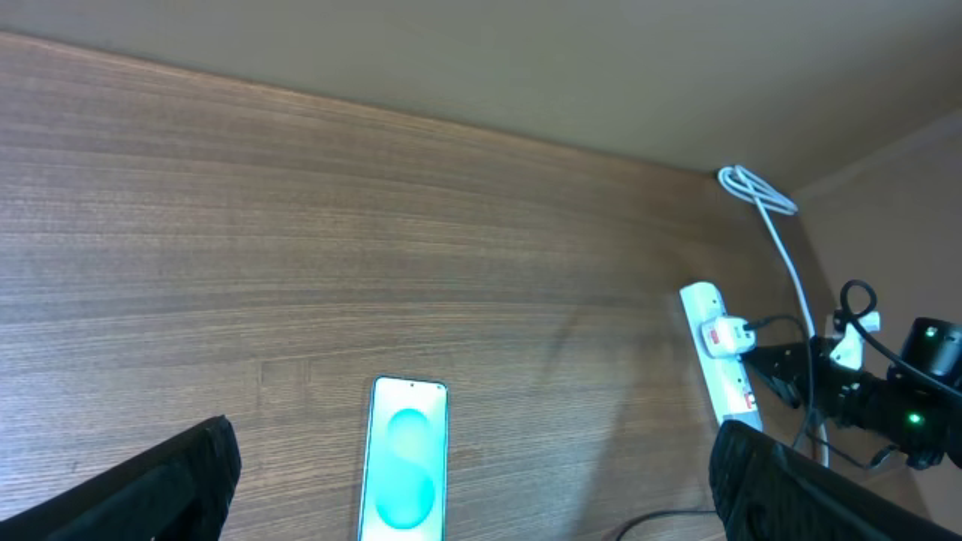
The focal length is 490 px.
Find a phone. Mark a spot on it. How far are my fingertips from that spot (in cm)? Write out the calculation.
Where the fingertips would meet: at (476, 443), depth ~ 9.5 cm
Phone: at (406, 460), depth ~ 40.7 cm
Forward = object depth - fingertip depth = 40.7 - 9.5 = 31.2 cm
Right of the fingertips ~ -6.2 cm
Down from the fingertips ~ 12.5 cm
Straight-line distance = sqrt(forward**2 + right**2 + down**2) = sqrt(31.2**2 + (-6.2)**2 + 12.5**2) = 34.2 cm
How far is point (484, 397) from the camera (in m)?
0.470
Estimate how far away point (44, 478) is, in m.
0.305
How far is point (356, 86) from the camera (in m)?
0.518
